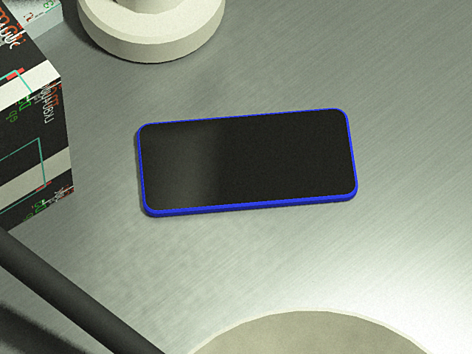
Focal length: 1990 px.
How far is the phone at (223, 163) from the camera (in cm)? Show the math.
Real span: about 16.0 cm
Endpoints: (140, 171), (352, 152)
Apparent span = sqrt((352 - 140)^2 + (171 - 152)^2) = 213 px
Distance from the camera = focal length * real span / apparent span = 1990 * 16.0 / 213 = 149.5 cm
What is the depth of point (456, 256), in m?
1.464
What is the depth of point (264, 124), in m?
1.505
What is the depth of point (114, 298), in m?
1.443
